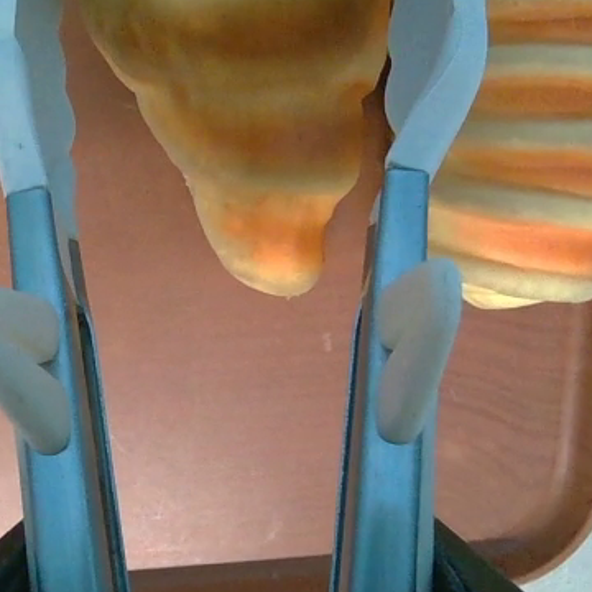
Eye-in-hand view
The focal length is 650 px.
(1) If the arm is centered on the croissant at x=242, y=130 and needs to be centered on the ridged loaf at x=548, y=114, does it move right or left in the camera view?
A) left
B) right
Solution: B
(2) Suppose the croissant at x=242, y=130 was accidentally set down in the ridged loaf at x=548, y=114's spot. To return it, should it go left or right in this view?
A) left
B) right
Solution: A
